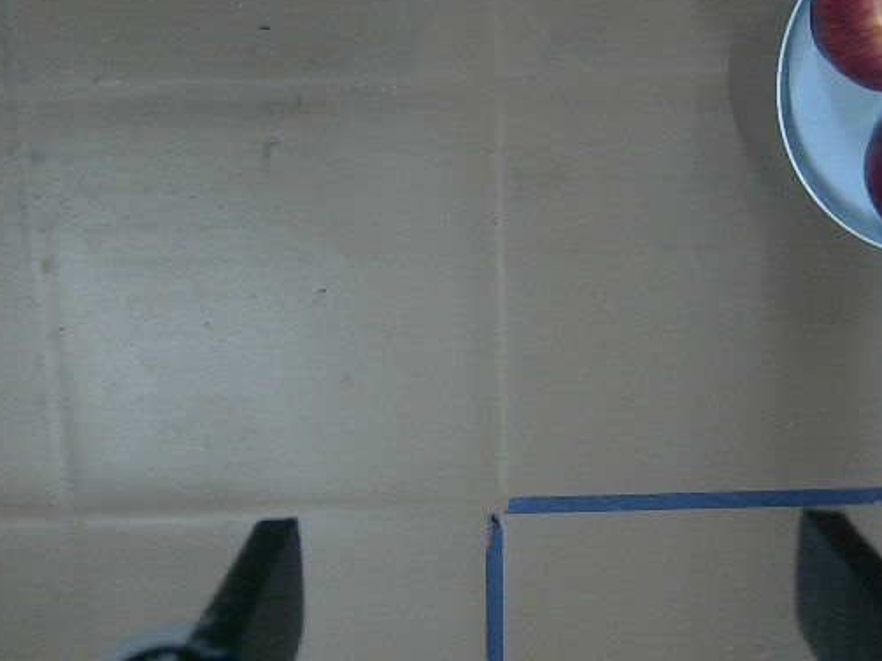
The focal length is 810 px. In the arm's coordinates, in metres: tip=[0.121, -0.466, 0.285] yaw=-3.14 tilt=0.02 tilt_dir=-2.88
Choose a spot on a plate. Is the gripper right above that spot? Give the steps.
Plate: pixel (828, 116)
Where the gripper would land: (501, 297)
Gap right in the image: about 0.171 m
Gap up in the image: about 0.093 m
Image right, in the arm's axes = (cos(yaw), sin(yaw)) = (cos(-3.14), sin(-3.14)) = (-1.000, -0.002)
Image up, in the arm's axes = (-sin(yaw), cos(yaw)) = (0.002, -1.000)
Move = gap right * image right + gap up * image up = 0.171 * (-1.000, -0.002) + 0.093 * (0.002, -1.000) = (-0.171, -0.093) m
Goal = tip + move = (0.121, -0.466) + (-0.171, -0.093) = (-0.050, -0.559) m
Distance to move = sqrt((-0.171)^2 + (-0.093)^2) = 0.195 m
Lined up (within 0.02 m)? 0.195 >= 0.02, so no
